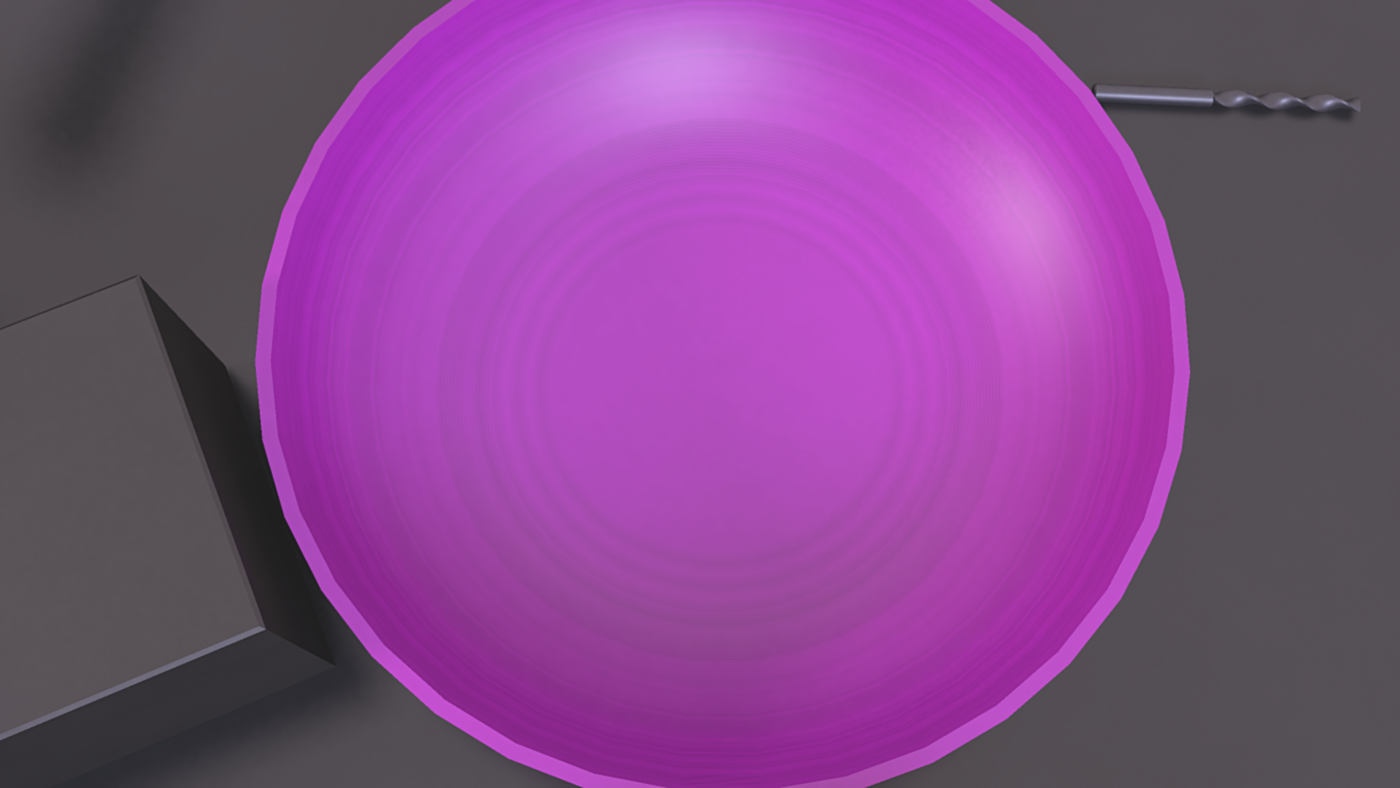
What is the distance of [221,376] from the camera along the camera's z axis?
354 millimetres

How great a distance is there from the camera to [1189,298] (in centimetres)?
37.2

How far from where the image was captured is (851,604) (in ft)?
1.130

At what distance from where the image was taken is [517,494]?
1.161ft

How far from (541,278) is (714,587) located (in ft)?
0.265

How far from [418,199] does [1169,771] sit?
203 mm

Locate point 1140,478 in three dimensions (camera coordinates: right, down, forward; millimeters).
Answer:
(87, 17, 320)

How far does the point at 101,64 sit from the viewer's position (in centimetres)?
38.7

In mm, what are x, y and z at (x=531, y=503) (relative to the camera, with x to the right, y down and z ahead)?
(-37, 24, 353)

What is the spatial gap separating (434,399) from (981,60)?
140 mm

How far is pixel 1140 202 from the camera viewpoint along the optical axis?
0.330m

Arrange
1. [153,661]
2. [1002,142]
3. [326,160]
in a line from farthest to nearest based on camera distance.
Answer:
1. [1002,142]
2. [326,160]
3. [153,661]

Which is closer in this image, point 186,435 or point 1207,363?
point 186,435

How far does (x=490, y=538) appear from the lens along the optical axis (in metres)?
0.346

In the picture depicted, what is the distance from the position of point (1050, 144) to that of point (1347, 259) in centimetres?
8.3

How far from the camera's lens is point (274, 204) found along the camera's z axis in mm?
378

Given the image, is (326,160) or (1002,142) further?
(1002,142)
